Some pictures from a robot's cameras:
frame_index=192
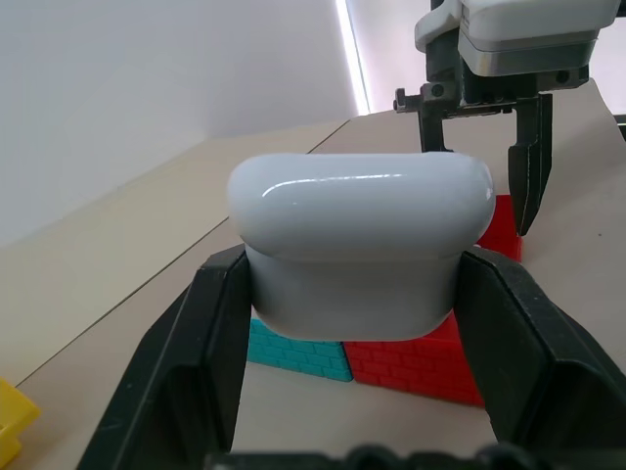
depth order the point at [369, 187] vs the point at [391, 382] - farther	The point at [391, 382]
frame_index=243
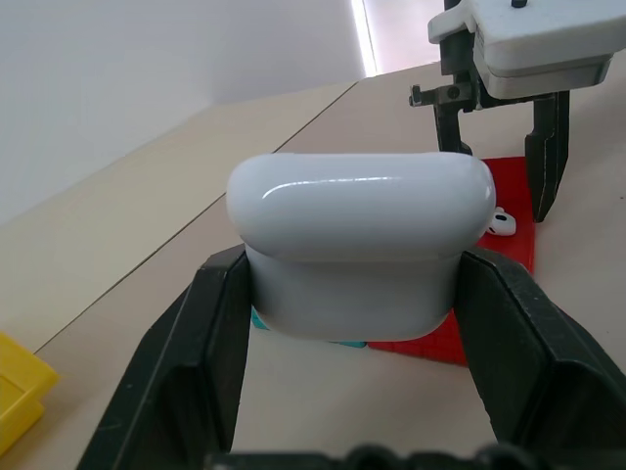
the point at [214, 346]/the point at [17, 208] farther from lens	The point at [17, 208]
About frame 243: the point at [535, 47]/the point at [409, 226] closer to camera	The point at [409, 226]
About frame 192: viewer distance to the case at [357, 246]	0.075 m
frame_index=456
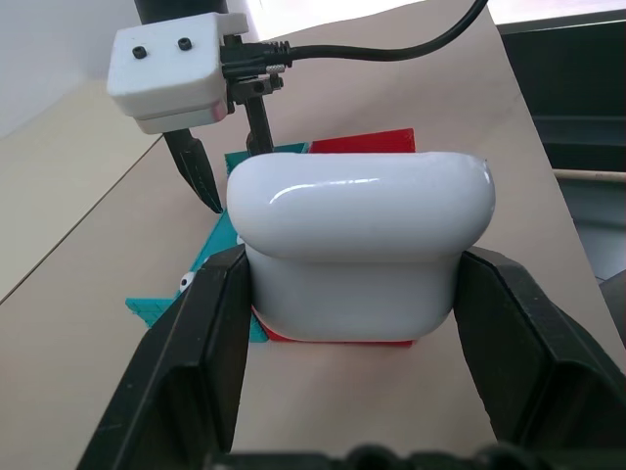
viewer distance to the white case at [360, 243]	0.076 m
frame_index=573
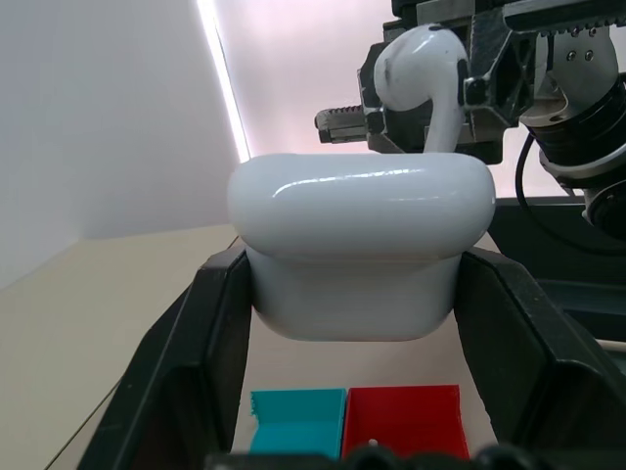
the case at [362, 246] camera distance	0.074 m
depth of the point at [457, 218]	0.069 m
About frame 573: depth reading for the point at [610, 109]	0.228 m
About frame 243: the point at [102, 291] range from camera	0.318 m
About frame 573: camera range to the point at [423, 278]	0.085 m
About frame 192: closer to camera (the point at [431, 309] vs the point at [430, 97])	The point at [431, 309]
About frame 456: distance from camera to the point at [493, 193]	0.075 m
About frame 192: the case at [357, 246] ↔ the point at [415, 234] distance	0.011 m
